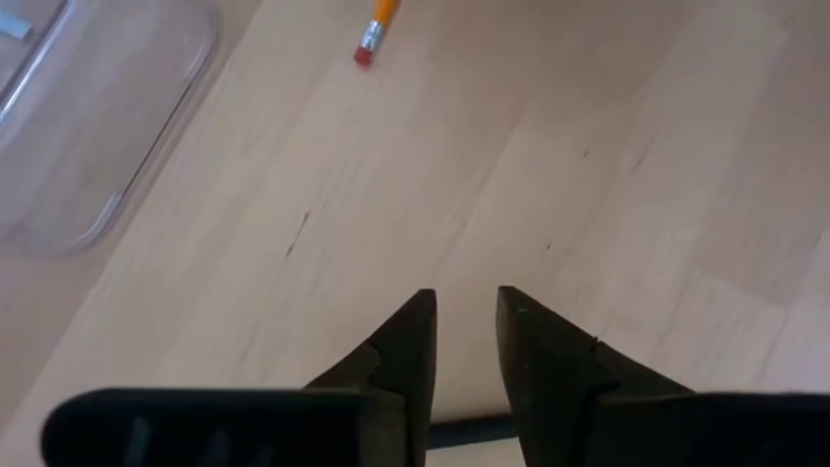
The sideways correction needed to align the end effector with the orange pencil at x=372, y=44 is 3.2 centimetres to the left.
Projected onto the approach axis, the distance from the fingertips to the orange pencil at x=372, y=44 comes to 12.2 centimetres.
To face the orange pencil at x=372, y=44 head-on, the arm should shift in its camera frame up.
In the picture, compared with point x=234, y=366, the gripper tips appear higher.
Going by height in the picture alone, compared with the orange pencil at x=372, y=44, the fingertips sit lower.
